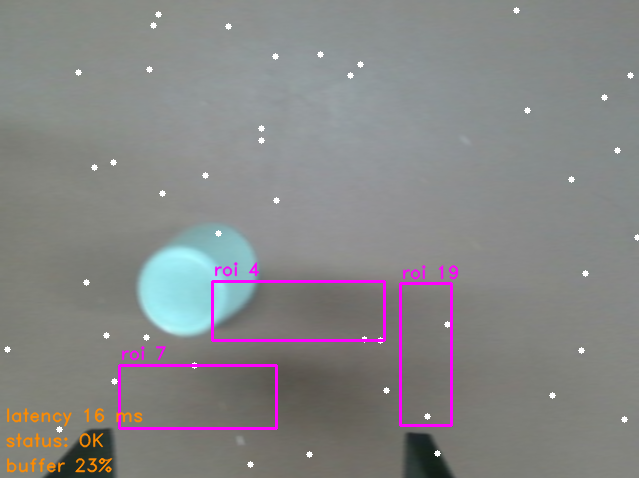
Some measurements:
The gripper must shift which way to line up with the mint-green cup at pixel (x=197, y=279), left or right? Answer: left
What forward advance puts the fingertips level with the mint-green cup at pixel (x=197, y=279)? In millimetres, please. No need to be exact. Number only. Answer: 144
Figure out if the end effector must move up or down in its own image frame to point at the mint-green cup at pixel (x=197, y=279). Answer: up
